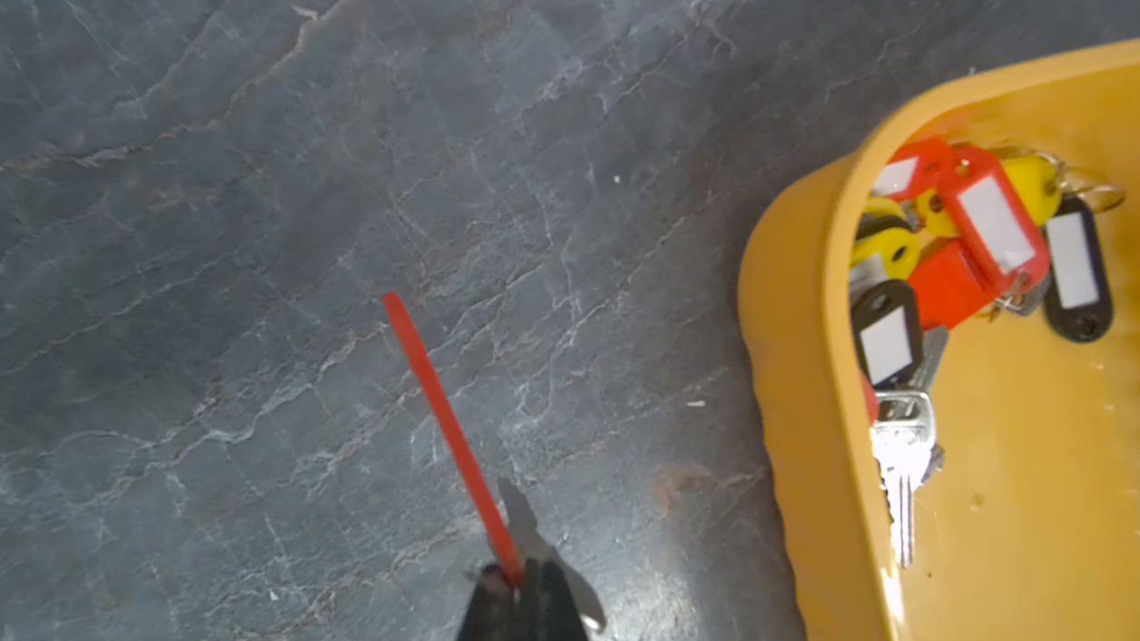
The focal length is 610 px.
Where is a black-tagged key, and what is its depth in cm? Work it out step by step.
Location: (1076, 303)
Opposite edges: (1057, 209), (1086, 342)
Size in the image = √((1086 - 1057)² + (342 - 209)²) = 136 px
True size ≈ 4.4 cm
Distance from the camera = focal length × true size / size in the image = 610 × 4.4 / 136 = 19.7 cm
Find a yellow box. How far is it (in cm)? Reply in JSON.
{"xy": [1136, 614], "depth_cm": 20.9}
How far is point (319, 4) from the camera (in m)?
0.185
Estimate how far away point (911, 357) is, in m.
0.189
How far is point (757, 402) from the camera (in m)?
0.196
